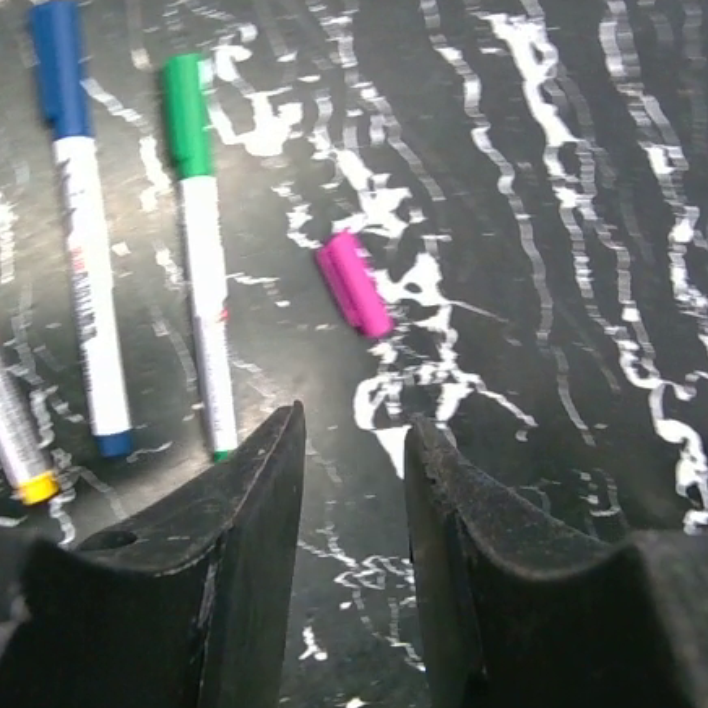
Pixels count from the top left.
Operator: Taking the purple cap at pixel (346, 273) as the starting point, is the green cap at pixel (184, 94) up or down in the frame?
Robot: Up.
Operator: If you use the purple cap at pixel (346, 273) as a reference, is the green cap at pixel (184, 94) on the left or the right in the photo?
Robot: Left.
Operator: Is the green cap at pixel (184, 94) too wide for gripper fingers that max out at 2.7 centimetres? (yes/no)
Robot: No.
